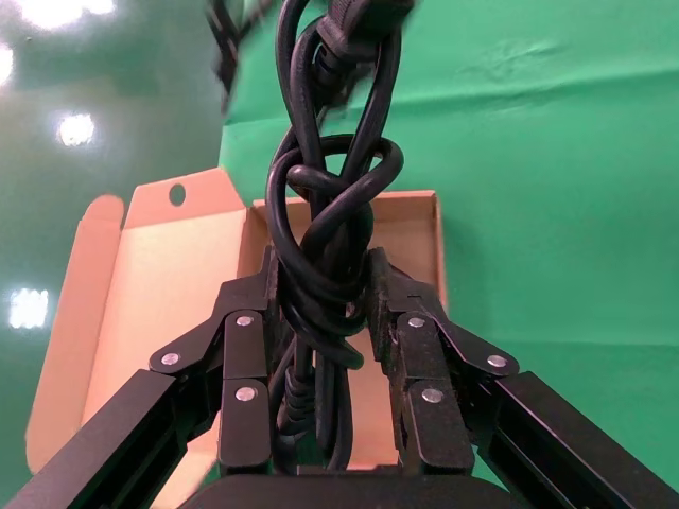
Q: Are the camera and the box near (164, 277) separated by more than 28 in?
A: no
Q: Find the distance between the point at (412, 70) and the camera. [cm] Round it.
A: 52 cm
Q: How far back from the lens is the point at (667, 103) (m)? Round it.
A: 0.45 m
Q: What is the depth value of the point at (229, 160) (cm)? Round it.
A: 52 cm
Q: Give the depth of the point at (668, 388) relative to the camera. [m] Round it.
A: 0.37 m
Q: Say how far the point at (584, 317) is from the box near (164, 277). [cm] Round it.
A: 40 cm
